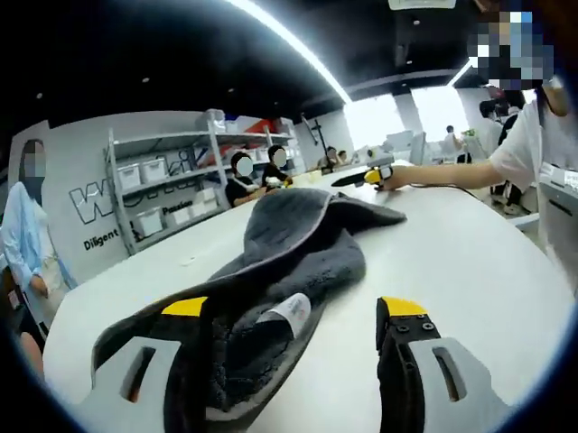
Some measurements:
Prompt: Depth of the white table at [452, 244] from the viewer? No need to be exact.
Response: 17 centimeters from the camera.

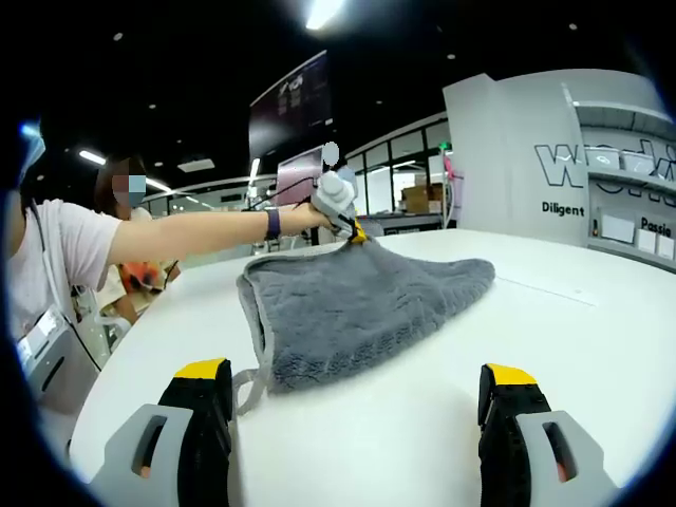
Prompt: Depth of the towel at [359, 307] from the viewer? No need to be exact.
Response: 21 centimeters from the camera.

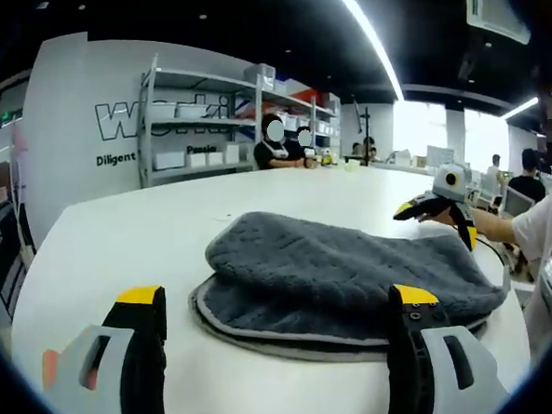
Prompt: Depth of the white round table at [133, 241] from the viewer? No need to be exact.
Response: 30 centimeters from the camera.

